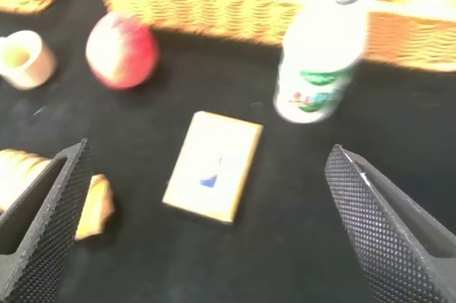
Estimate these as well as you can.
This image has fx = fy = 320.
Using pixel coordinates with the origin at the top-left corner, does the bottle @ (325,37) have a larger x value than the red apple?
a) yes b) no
a)
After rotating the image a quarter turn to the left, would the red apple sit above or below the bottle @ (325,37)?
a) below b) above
a)
